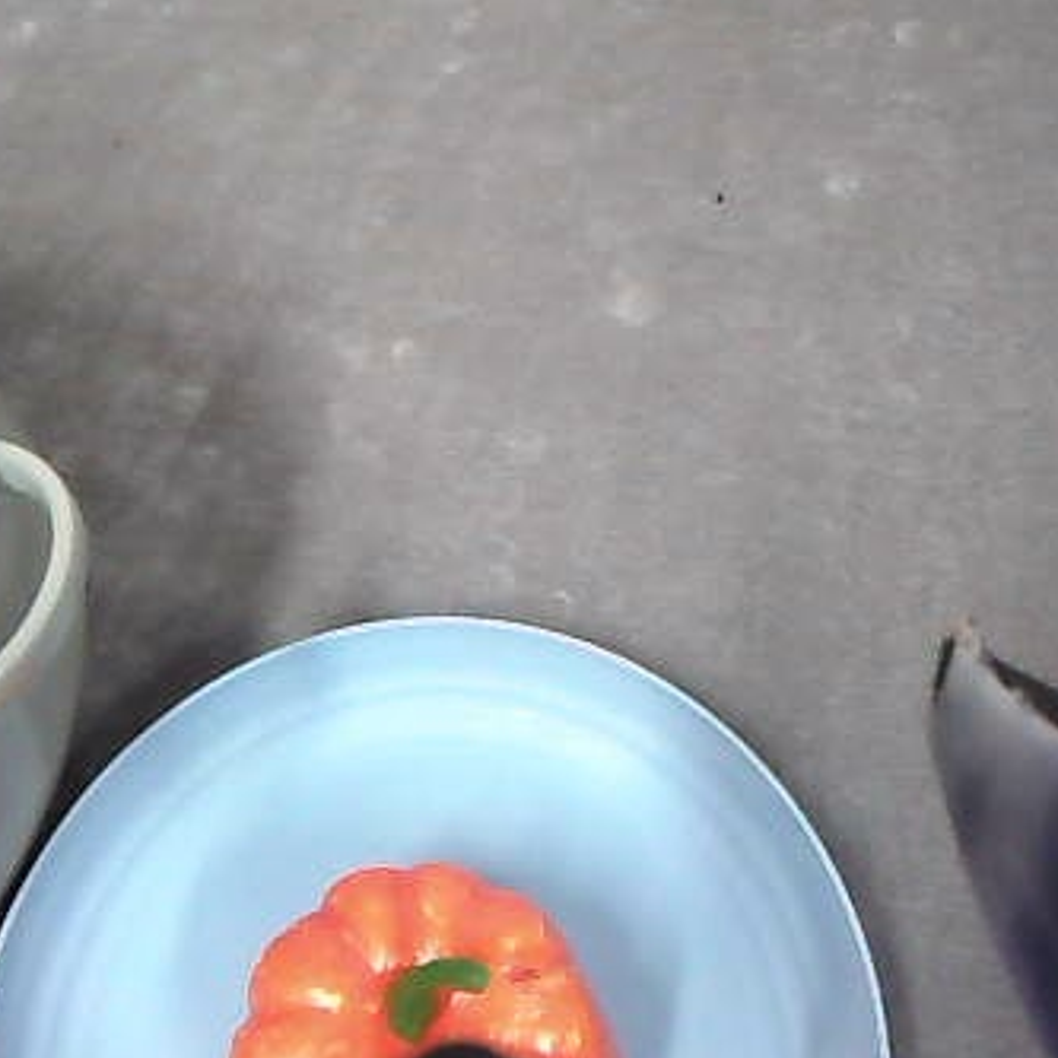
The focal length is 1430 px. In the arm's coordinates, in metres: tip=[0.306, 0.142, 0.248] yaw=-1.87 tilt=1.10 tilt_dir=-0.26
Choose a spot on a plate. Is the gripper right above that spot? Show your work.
Plate: pixel (732, 976)
Spot straight below the gripper: below the picture
Gap right in the picture ≈ 0.051 m
Gap up in the picture ≈ 0.050 m
Picture right, in the arm's axes = (cos(yaw), sin(yaw)) = (cos(-1.87), sin(-1.87)) = (-0.295, -0.956)
Picture up, in the arm's axes = (-sin(yaw), cos(yaw)) = (0.956, -0.295)
Move = gap right · picture right + gap up · picture up = 0.051 · (-0.295, -0.956) + 0.050 · (0.956, -0.295) = (0.033, -0.064) m
Target = tip + move = (0.306, 0.142) + (0.033, -0.064) = (0.339, 0.078) m
Length of the move = √(0.033² + (-0.064)²) = 0.072 m
Lined up (within 0.02 m)? 0.072 ≥ 0.02, so no
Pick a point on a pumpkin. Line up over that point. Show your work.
Pumpkin: pixel (414, 1040)
Spot straight below the gripper: below the picture
Gap right in the picture ≈ -0.016 m
Gap up in the picture ≈ 0.022 m
Picture right, in the arm's axes = (cos(yaw), sin(yaw)) = (cos(-1.87), sin(-1.87)) = (-0.295, -0.956)
Picture up, in the arm's axes = (-sin(yaw), cos(yaw)) = (0.956, -0.295)
Move = gap right · picture right + gap up · picture up = -0.016 · (-0.295, -0.956) + 0.022 · (0.956, -0.295) = (0.026, 0.009) m
Target = tip + move = (0.306, 0.142) + (0.026, 0.009) = (0.332, 0.151) m
Length of the move = √(0.026² + 0.009²) = 0.028 m
Lined up before moving (within 0.02 m)? 0.028 ≥ 0.02, so no
